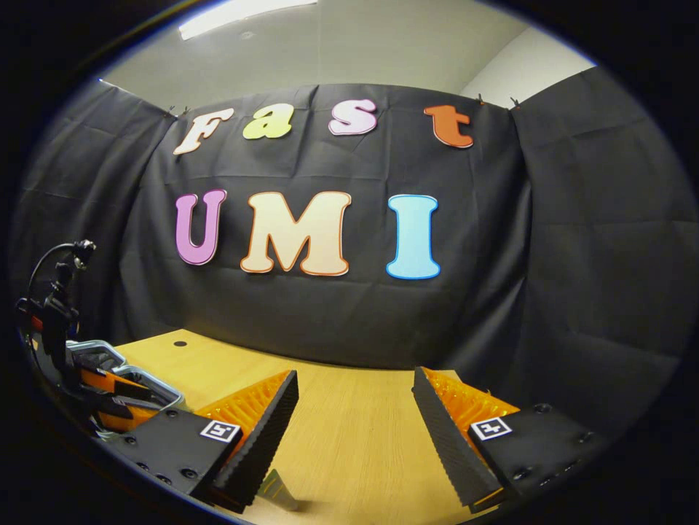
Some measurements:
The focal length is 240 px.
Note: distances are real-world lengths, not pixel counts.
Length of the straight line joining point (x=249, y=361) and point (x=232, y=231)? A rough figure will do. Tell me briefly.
It comes to 50 centimeters.
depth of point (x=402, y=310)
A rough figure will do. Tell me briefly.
Looks like 70 centimeters.
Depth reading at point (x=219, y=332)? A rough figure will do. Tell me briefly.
Somewhere near 74 centimeters.
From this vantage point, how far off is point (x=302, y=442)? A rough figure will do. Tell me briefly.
33 centimeters or so.
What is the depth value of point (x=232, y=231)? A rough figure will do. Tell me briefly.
Looks like 74 centimeters.
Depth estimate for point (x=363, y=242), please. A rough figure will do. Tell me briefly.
That's 73 centimeters.
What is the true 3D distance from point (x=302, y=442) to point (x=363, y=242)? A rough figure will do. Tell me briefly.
Straight line: 64 centimeters.
